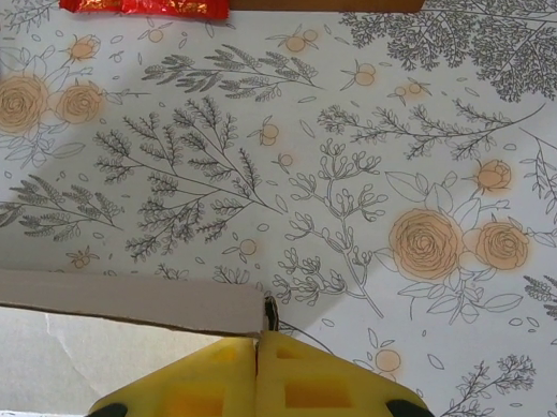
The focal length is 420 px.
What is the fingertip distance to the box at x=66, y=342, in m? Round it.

0.04

